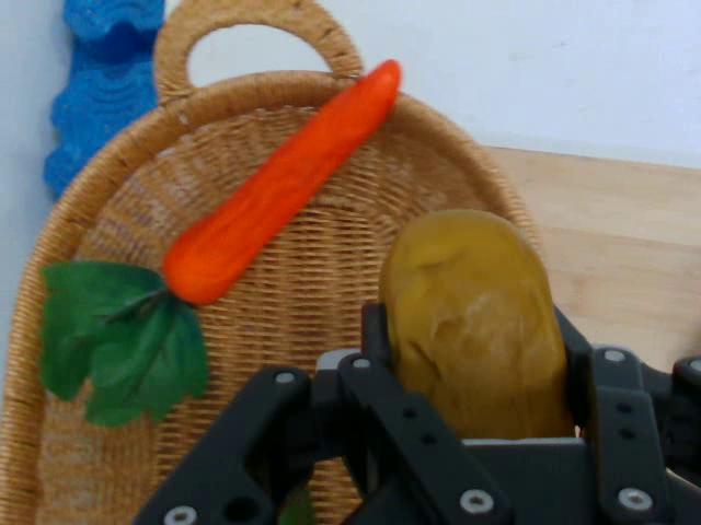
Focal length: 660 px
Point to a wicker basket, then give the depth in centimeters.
(317, 252), 38 centimeters

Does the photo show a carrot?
Yes

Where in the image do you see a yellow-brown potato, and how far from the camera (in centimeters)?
(474, 318), 16 centimeters

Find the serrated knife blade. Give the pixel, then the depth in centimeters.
I can't spot any serrated knife blade.

